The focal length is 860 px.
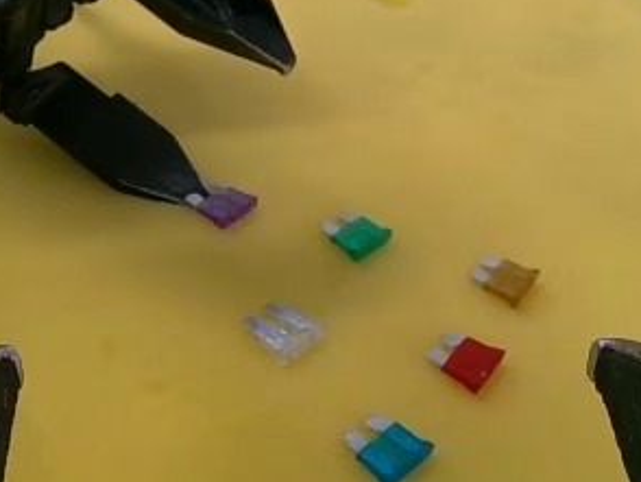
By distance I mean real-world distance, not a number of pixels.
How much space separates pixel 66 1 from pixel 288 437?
156mm

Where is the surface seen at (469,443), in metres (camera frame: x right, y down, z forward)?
(0.041, 0.057, 0.245)

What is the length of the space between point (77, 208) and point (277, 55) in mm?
87

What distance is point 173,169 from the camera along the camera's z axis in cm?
30.0

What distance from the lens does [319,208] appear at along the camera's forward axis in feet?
1.016

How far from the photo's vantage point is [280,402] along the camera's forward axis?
24.0cm

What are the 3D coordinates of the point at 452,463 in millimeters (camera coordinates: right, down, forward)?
(36, 61, 239)

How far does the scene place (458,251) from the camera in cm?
31.0

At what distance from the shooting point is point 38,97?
29.1cm

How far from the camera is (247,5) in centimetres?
24.2

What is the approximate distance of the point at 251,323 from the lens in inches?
10.22

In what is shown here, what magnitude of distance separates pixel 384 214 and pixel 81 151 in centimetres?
10.9

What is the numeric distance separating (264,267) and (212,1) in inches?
3.45

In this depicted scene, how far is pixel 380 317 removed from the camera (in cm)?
27.6

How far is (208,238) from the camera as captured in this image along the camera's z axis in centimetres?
28.4

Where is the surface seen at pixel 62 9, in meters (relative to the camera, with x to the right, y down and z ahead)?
(-0.084, -0.075, 0.276)
